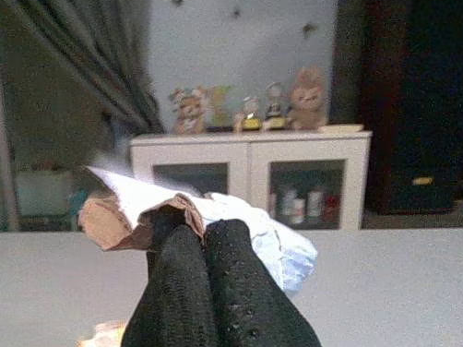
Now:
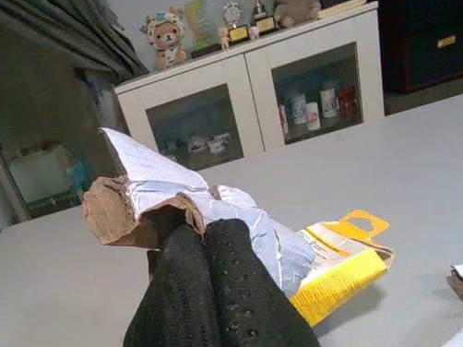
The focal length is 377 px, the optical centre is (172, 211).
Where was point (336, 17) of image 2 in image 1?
[335, 134]
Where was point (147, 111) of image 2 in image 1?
[153, 166]
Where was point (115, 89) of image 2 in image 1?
[131, 141]
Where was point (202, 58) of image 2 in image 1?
[214, 135]
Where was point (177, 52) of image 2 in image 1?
[195, 123]
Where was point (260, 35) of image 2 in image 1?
[269, 130]
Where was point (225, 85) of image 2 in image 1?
[227, 164]
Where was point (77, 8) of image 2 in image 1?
[119, 64]
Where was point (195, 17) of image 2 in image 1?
[219, 99]
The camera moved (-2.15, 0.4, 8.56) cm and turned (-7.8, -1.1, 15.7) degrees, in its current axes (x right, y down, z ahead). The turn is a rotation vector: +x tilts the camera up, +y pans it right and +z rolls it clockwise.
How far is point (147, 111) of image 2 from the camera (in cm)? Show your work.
Same point in image 1: (153, 166)
Lens distortion: small
With the camera's turn undone = (153, 166) rotated by (7.8, 1.1, -15.7) degrees = (141, 120)
Disparity in y = 120 - 111 = 9 px, too small to triangulate
Depth: about 106.0 cm
